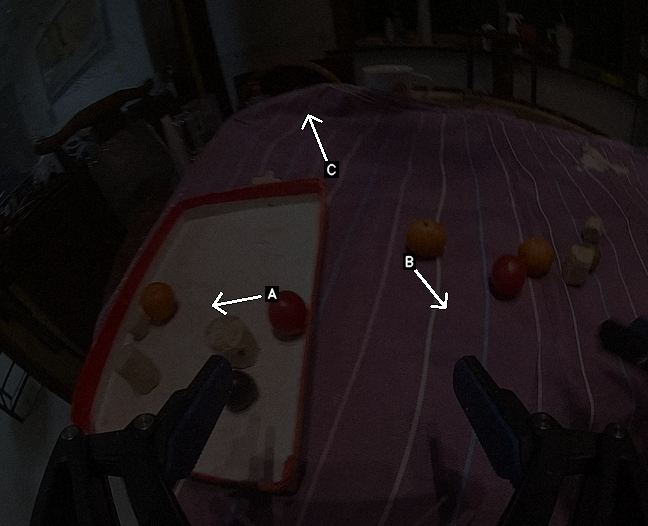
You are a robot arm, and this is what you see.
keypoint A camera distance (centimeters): 25.5
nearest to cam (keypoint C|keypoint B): keypoint B
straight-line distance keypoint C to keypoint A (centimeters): 41.2
